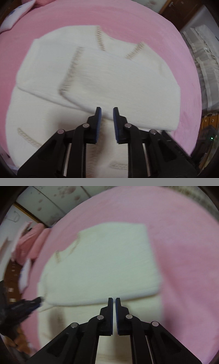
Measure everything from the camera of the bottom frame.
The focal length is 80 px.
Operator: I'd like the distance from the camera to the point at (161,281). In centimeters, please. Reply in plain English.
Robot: The point at (161,281) is at a depth of 13 centimeters.
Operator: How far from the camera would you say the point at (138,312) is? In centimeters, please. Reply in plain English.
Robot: The point at (138,312) has a depth from the camera of 13 centimeters.
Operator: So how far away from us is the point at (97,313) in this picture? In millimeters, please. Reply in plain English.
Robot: The estimated depth of the point at (97,313) from the camera is 155 millimeters.
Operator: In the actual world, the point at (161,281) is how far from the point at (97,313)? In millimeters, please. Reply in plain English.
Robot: The Euclidean distance from the point at (161,281) to the point at (97,313) measures 135 millimeters.
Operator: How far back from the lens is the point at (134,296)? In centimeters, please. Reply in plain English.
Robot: In camera coordinates, the point at (134,296) has a depth of 14 centimeters.
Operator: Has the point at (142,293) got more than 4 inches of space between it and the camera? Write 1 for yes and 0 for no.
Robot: 1
